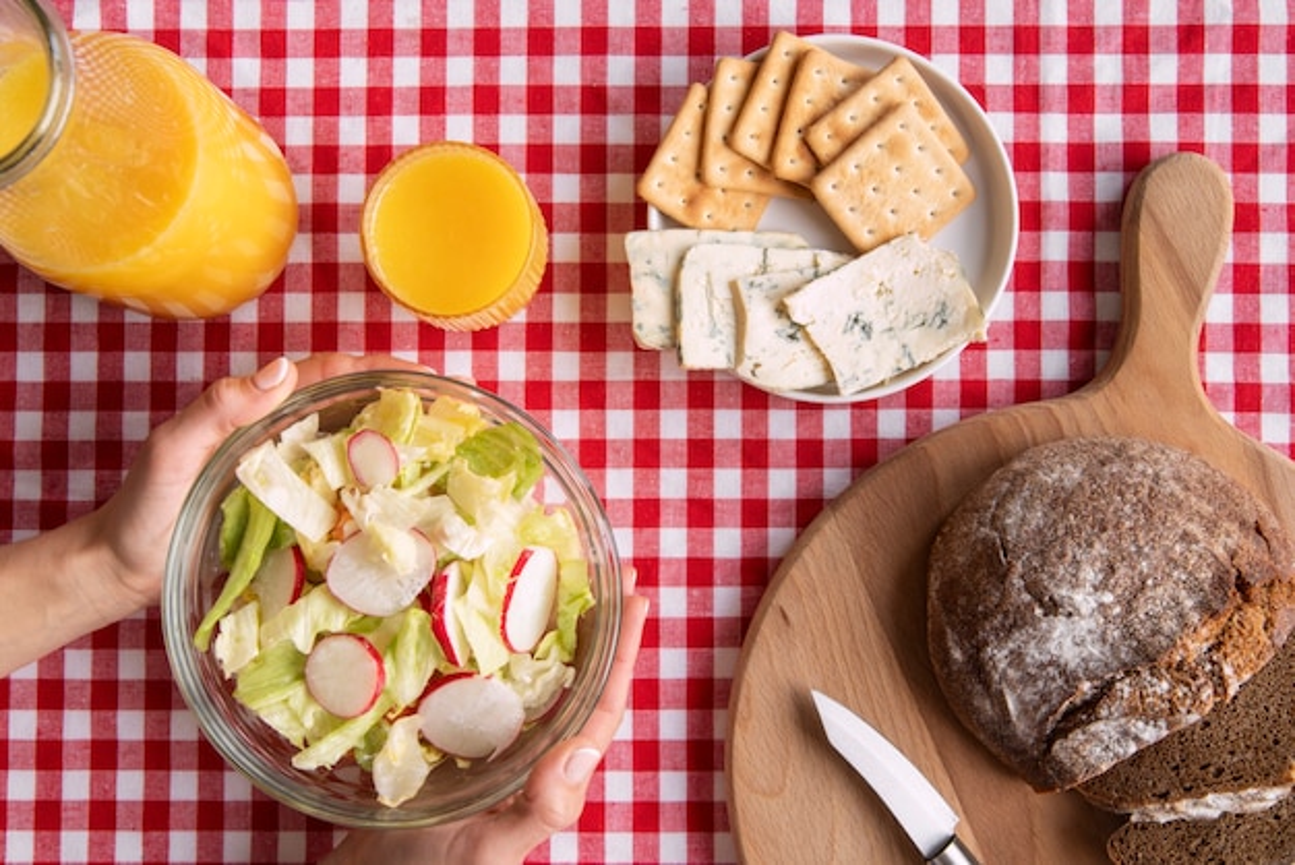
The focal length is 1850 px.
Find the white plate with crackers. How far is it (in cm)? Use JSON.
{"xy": [826, 183], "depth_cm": 87.2}
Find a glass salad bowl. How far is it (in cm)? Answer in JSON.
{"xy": [389, 599], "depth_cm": 75.9}
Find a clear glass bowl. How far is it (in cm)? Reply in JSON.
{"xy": [352, 781], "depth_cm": 80.0}
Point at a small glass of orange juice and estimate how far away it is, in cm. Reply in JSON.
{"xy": [454, 236], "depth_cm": 86.3}
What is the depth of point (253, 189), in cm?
83.6
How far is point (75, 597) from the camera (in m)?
0.872
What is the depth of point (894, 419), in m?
0.905
